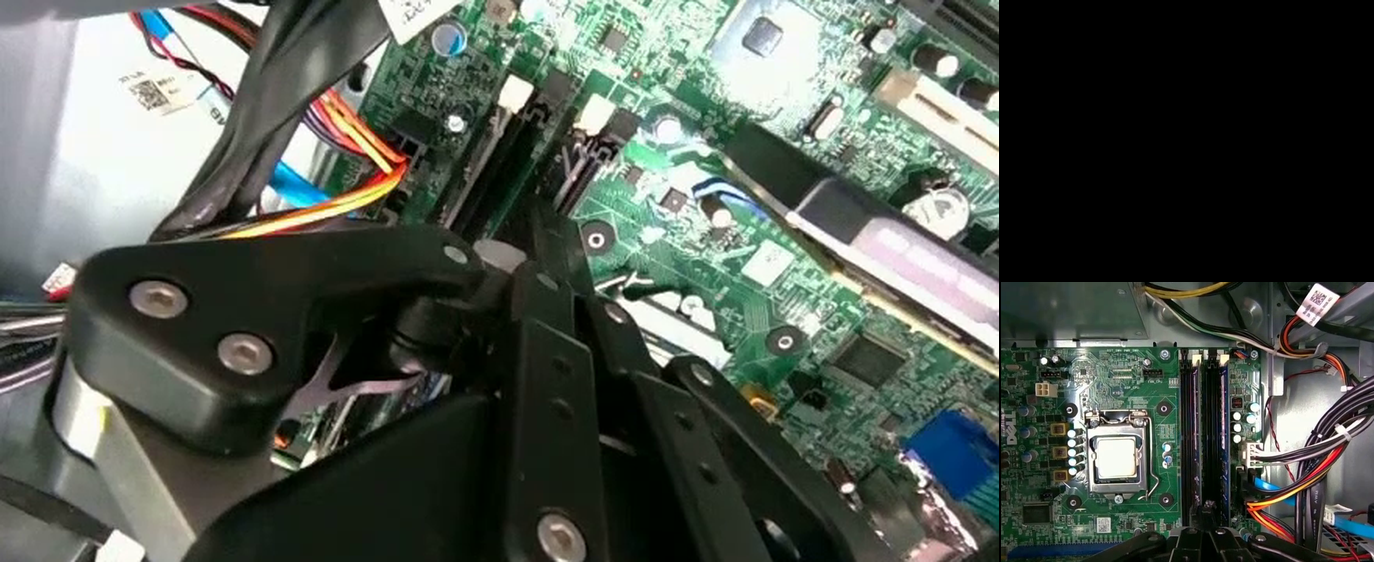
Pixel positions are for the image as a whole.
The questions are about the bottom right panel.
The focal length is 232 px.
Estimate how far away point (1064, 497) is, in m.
0.187
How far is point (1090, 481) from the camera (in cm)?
18.2
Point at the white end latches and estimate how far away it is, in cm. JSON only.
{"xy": [1223, 359], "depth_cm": 16.8}
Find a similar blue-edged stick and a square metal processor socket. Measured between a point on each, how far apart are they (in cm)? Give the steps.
Similar blue-edged stick: pixel (1223, 428), depth ≈ 17.2 cm
Square metal processor socket: pixel (1116, 457), depth ≈ 18.2 cm
Gap in the image plane ≈ 8.6 cm
Depth gap = 18.2 - 17.2 = 1.0 cm
Distance = √(gap in the image plane² + depth gap²) = √(8.6² + 1.0²) = 8.7 cm
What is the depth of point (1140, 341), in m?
0.193
